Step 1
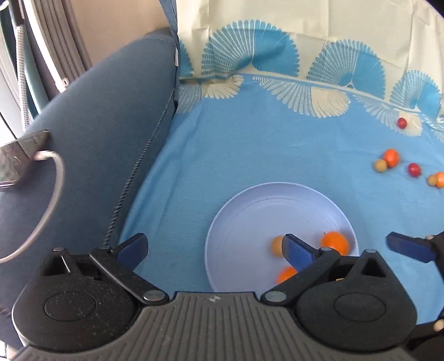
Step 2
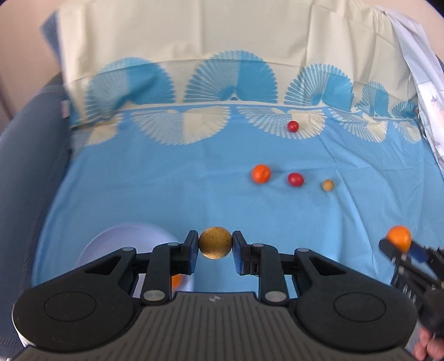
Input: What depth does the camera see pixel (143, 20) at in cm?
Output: approx. 36.1 centimetres
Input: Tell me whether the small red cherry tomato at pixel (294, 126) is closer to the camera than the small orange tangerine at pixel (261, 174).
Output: no
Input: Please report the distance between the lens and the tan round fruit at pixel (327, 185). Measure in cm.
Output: approx. 39.0 centimetres
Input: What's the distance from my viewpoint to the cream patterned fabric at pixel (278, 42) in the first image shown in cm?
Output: approx. 40.6 centimetres
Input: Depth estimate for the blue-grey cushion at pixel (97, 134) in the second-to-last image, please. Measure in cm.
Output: approx. 22.6 centimetres
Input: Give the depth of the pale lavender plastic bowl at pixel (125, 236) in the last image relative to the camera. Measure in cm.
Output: approx. 31.7 centimetres
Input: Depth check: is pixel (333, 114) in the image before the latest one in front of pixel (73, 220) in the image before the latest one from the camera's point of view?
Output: no
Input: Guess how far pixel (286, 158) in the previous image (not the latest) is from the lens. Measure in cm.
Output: approx. 33.8 centimetres
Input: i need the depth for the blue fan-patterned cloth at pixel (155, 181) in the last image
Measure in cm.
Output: approx. 40.6 centimetres
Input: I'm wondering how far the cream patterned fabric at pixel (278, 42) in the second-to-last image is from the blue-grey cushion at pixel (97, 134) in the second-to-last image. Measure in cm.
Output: approx. 45.9 centimetres
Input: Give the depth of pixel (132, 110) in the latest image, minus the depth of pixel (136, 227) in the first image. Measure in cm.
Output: 23.3 centimetres
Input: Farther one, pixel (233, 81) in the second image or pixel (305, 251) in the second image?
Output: pixel (233, 81) in the second image
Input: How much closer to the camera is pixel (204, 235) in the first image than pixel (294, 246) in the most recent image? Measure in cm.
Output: 5.8 centimetres
